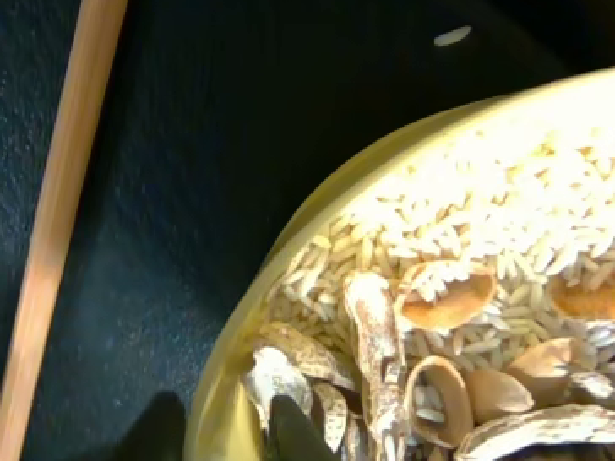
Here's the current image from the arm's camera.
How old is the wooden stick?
Can't tell from a photo
What is the distance between the camera and the surface at (63, 211)?
4.3 in
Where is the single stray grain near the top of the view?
On the dark surface, outside the container
Estimate the camera's range to the yellow bowl near (235, 365).
4.0 in
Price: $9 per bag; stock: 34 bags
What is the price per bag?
The price is $9 per bag.
The surface at (26, 51) — depth?
3.9 in
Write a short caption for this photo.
Rice and empty shells in a yellow container
